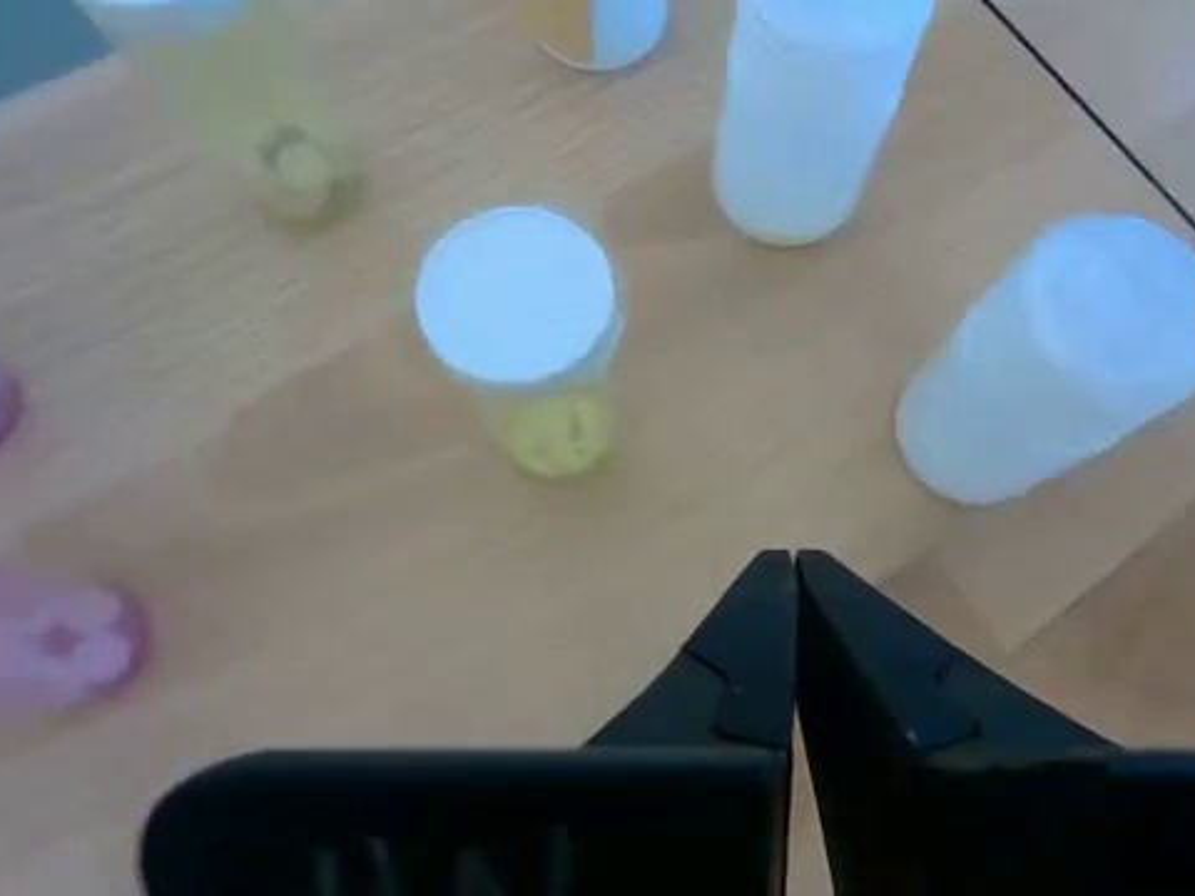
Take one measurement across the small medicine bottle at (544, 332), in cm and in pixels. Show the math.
True size ≈ 2.5 cm
Edge pixels: (467, 387), (617, 281)
Size in pixels = √((617 − 467)² + (387 − 281)²) = 184 px
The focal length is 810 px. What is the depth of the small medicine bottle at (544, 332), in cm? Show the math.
Depth = focal length × true size / size in pixels = 810 × 2.5 / 184 = 11.0 cm
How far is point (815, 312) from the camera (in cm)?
17.7
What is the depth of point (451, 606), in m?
0.156
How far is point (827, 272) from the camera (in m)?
0.180
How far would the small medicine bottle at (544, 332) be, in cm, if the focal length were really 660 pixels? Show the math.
Depth = focal length × true size / size in pixels = 660 × 2.5 / 184 = 9.0 cm
